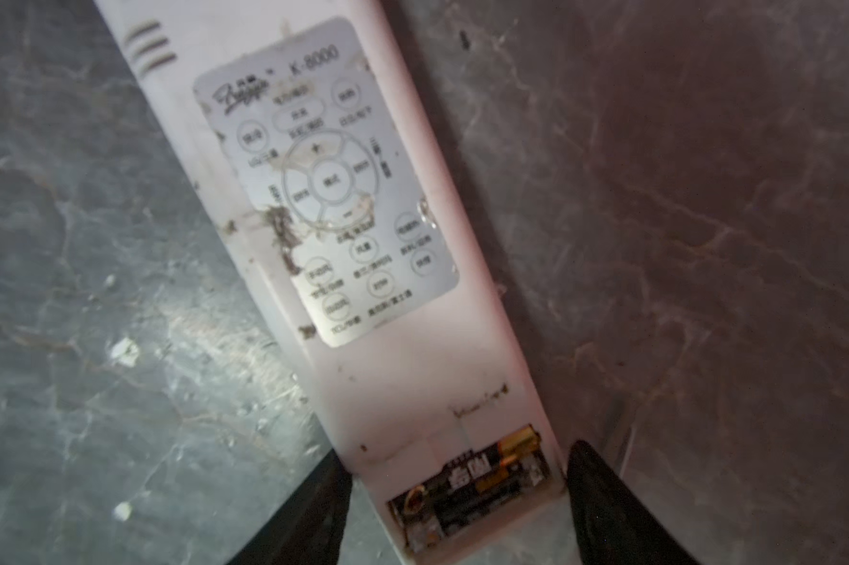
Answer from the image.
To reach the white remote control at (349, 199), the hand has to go left.
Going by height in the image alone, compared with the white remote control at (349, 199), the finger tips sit lower.
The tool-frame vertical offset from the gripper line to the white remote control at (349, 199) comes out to 7.0 centimetres up.
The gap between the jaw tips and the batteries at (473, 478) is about 1.1 centimetres.
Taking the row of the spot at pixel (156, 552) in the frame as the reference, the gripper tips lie above it.
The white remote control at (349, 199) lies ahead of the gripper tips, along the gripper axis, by 1.2 centimetres.
